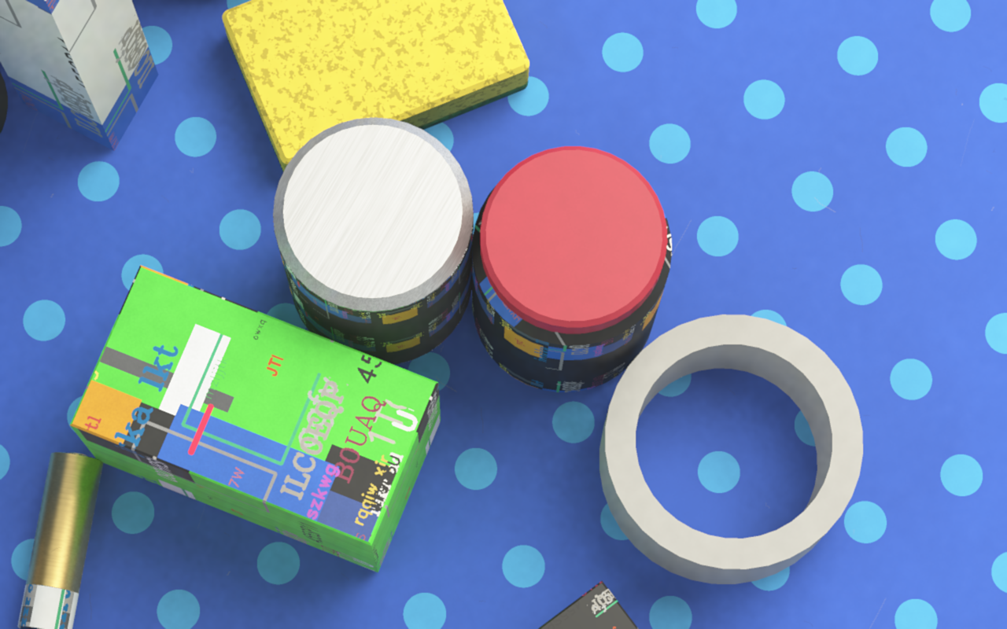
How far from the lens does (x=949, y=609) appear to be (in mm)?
1115

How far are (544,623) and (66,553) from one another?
19.0 cm

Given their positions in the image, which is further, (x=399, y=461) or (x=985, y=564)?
(x=985, y=564)

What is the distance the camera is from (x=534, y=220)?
1.025m

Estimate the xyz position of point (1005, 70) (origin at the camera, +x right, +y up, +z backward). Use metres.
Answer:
(0.208, 0.101, -1.163)

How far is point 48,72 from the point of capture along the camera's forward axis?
3.518 feet

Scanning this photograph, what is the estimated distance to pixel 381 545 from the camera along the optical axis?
3.537 feet

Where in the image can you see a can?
[377, 237]

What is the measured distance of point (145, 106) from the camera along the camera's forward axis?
115.6cm

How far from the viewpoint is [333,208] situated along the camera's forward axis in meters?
1.034

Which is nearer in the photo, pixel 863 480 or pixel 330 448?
pixel 330 448

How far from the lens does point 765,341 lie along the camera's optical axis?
1088 mm

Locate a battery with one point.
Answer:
(60,542)

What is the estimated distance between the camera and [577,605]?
1.070 m

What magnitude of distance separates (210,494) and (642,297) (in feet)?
0.622

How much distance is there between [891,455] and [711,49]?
0.604 ft

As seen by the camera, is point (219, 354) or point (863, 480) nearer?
point (219, 354)

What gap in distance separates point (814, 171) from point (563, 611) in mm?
218

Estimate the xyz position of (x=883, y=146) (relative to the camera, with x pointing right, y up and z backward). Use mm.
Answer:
(157, 69, -1156)
